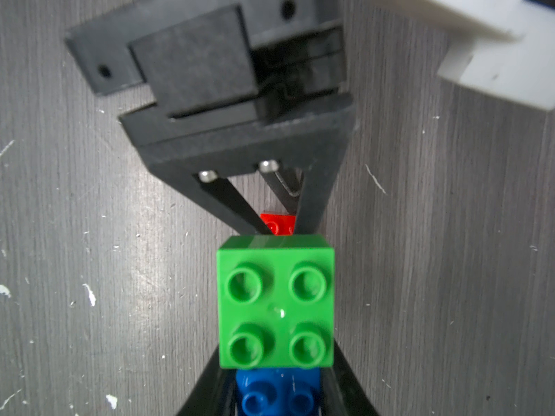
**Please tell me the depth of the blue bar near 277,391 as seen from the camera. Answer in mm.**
79 mm.

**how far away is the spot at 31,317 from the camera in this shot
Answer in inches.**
6.8 in.

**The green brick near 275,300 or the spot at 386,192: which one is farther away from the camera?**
The spot at 386,192.

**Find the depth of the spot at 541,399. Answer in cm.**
16.7 cm.

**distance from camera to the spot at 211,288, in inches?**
6.6 in.

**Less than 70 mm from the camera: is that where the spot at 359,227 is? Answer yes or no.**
No.

